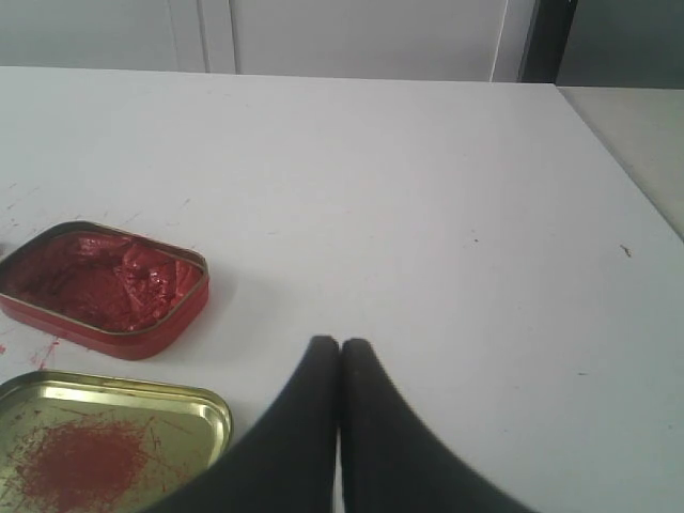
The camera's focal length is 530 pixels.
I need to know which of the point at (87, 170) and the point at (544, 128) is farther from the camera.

point at (544, 128)

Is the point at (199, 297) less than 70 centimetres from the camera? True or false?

true

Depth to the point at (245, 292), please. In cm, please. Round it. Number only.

36

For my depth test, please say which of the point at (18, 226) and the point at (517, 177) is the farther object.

point at (517, 177)

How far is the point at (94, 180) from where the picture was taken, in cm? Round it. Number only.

47

